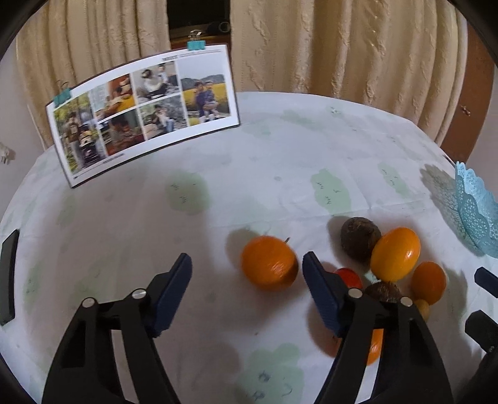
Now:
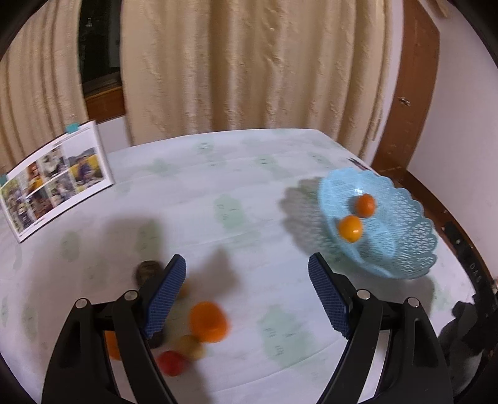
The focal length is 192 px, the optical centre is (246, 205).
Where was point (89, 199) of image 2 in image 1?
[204, 137]
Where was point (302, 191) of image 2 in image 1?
[430, 174]
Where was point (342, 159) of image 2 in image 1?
[440, 155]
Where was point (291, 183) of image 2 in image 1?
[421, 165]
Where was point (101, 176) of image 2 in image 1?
[227, 112]
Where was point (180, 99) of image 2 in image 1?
[290, 60]
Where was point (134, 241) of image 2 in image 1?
[313, 192]
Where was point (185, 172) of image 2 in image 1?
[331, 130]
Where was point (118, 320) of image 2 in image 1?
on the gripper
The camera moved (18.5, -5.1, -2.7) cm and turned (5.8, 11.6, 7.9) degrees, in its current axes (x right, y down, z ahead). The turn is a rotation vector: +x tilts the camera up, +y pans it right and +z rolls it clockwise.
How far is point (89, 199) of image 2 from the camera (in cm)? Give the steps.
Match in image 1: (204, 137)
Lens distortion: too large to triangulate
Estimated depth ≈ 28.4 cm
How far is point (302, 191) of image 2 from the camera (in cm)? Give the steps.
Match in image 1: (430, 174)
Lens distortion: too large to triangulate
Estimated depth ≈ 32.8 cm
